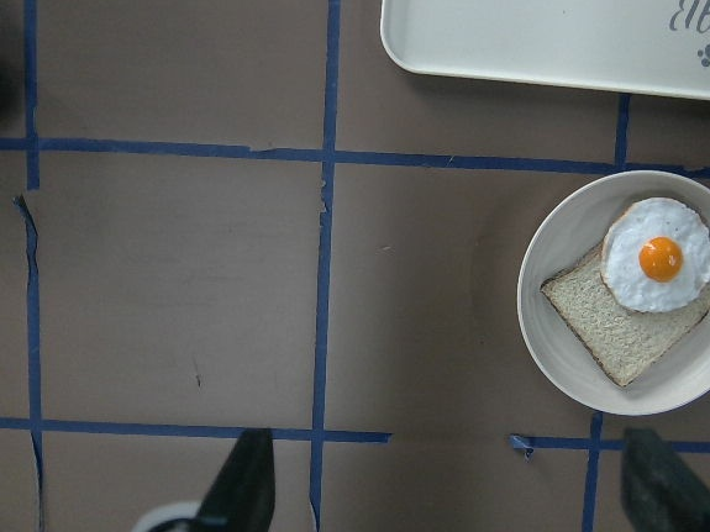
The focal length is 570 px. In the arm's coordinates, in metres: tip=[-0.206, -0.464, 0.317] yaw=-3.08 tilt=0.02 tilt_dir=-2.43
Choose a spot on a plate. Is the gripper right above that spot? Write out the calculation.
Plate: pixel (706, 353)
Going straight down, the gripper lands at: (407, 269)
Offset right in the image ≈ 0.250 m
Offset up in the image ≈ -0.073 m
Image right, in the arm's axes = (cos(yaw), sin(yaw)) = (cos(-3.08), sin(-3.08)) = (-0.998, -0.062)
Image up, in the arm's axes = (-sin(yaw), cos(yaw)) = (0.062, -0.998)
Move = offset right × image right + offset up × image up = 0.250 × (-0.998, -0.062) + (-0.073) × (0.062, -0.998) = (-0.254, 0.057) m
Target = tip + move = (-0.206, -0.464) + (-0.254, 0.057) = (-0.460, -0.407) m
Length of the move = √((-0.254)² + 0.057²) = 0.260 m
Lined up (within 0.02 m)? 0.260 ≥ 0.02, so no
